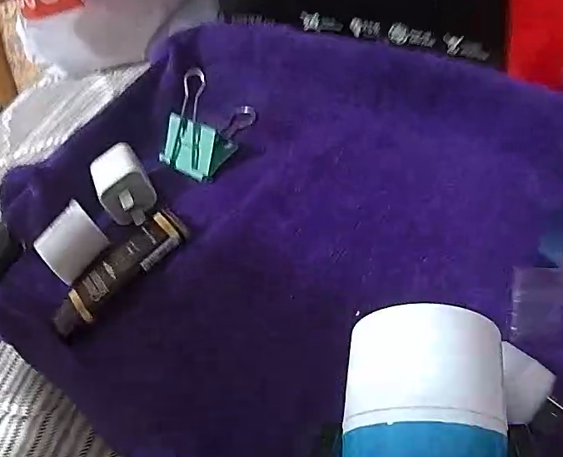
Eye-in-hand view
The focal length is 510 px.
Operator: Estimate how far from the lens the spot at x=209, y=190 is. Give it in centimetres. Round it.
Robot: Around 26 cm.
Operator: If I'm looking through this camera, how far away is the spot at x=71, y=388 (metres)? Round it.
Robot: Maybe 0.18 m.
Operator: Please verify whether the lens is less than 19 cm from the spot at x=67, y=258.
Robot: no
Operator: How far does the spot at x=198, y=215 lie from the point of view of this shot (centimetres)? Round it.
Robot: It's about 25 cm away.
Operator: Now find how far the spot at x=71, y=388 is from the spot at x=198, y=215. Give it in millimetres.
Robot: I'd say 107 mm.
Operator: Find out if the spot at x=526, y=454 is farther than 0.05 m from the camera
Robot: yes
